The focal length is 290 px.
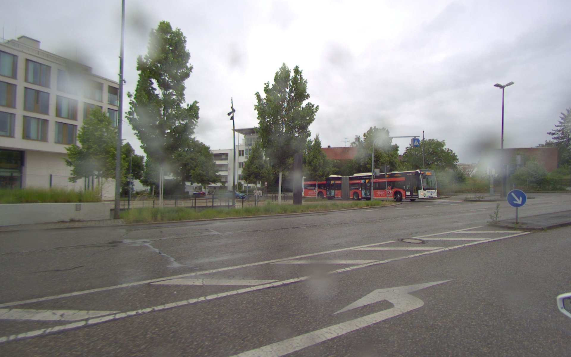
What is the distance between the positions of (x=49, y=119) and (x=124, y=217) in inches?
1440

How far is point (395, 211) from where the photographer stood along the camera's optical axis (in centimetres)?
1470

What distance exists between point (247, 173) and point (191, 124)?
25082 millimetres

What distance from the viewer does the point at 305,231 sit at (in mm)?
8476

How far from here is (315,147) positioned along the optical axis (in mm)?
34789

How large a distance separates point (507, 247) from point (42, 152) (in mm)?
48429

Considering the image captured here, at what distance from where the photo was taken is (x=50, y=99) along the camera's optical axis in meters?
36.9

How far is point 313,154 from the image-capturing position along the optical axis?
34290mm

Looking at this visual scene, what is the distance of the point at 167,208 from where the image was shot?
470 inches

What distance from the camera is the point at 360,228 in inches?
364

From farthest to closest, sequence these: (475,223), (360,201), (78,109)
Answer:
(78,109)
(360,201)
(475,223)

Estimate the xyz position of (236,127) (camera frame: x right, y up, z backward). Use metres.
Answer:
(-13.21, 13.15, -75.08)

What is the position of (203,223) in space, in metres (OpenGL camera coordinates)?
(-2.85, -1.41, -9.93)

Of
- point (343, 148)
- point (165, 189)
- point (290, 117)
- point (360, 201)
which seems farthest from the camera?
point (343, 148)

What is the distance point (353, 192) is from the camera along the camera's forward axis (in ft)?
114

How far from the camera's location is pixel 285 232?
8.42 metres

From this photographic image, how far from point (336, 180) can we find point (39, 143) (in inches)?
1455

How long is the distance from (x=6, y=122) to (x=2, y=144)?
246 cm

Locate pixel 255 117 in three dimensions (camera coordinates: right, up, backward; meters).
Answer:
(-1.69, 3.23, -15.61)

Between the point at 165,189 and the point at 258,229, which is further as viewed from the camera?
the point at 165,189

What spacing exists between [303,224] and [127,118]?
317 inches

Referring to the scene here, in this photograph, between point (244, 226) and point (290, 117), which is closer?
point (244, 226)

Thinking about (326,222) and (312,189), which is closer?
(326,222)
